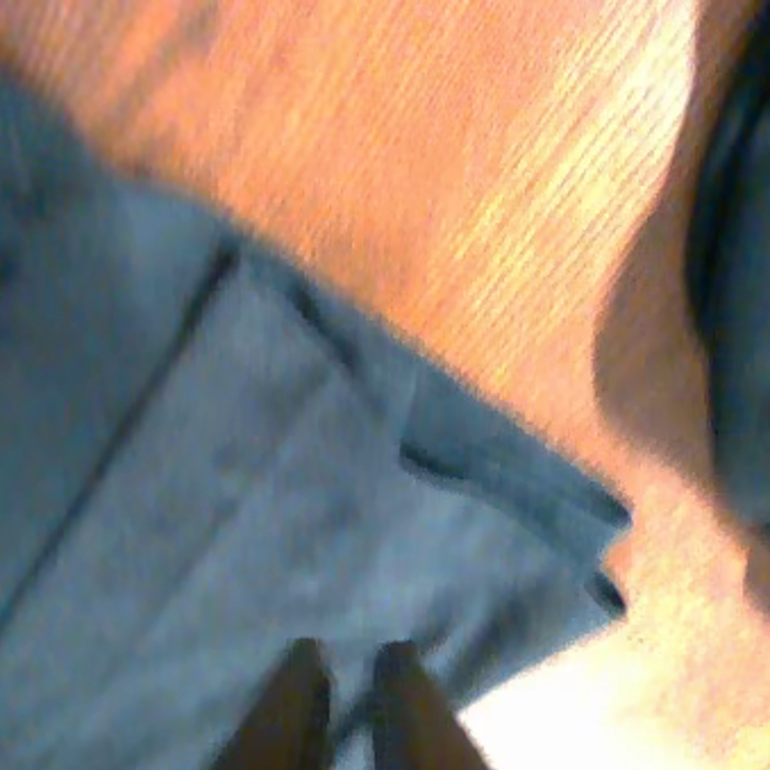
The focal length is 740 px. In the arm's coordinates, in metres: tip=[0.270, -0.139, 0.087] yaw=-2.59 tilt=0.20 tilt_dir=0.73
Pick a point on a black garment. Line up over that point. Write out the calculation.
Black garment: pixel (44, 462)
Going straight down, the gripper lands at: (428, 374)
Error right in the image: about -0.112 m
Error up in the image: about -0.038 m
Image right, in the arm's axes = (cos(yaw), sin(yaw)) = (cos(-2.59), sin(-2.59)) = (-0.852, -0.524)
Image up, in the arm's axes = (-sin(yaw), cos(yaw)) = (0.524, -0.852)
Move = error right * image right + error up * image up = -0.112 * (-0.852, -0.524) + (-0.038) * (0.524, -0.852) = (0.076, 0.091) m
New position = tip + move = (0.270, -0.139) + (0.076, 0.091) = (0.346, -0.048) m
Length of the move = sqrt(0.076^2 + 0.091^2) = 0.119 m
Lined up before the move (within 0.02 m)? 0.119 >= 0.02, so no
